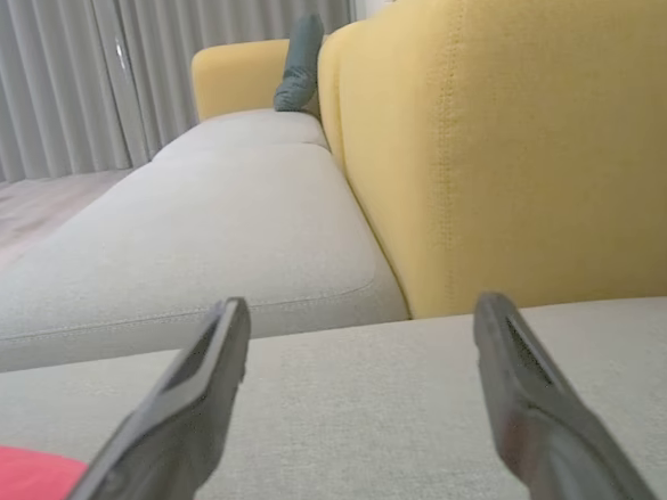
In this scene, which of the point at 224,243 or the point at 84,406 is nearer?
the point at 84,406

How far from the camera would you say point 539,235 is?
0.563 meters

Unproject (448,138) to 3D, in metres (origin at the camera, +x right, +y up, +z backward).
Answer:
(0.113, 0.109, -0.549)

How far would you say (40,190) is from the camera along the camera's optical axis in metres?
3.332

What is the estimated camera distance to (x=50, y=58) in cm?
359.8

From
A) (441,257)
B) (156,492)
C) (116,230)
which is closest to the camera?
(156,492)

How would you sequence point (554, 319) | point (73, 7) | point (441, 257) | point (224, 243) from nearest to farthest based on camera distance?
point (554, 319), point (441, 257), point (224, 243), point (73, 7)

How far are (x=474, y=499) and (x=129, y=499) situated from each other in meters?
0.233

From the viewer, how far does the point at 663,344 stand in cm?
39.1

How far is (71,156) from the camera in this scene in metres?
3.784

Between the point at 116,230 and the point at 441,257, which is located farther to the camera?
the point at 116,230

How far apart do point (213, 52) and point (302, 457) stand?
2.848 m

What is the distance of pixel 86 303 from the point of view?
655 mm

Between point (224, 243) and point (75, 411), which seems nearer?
point (75, 411)

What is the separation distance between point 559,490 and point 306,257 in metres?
0.648

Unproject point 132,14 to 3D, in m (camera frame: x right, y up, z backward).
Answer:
(-1.245, 1.467, -3.566)

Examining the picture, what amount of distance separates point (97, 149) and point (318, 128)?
7.451 ft

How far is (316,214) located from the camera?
2.895 feet

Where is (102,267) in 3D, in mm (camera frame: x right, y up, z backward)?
(-293, -22, -721)

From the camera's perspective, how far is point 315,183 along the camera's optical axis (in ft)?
3.598

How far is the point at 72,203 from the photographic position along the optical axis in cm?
292.7

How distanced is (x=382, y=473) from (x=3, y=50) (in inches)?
161.48

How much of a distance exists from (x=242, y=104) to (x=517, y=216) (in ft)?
8.106
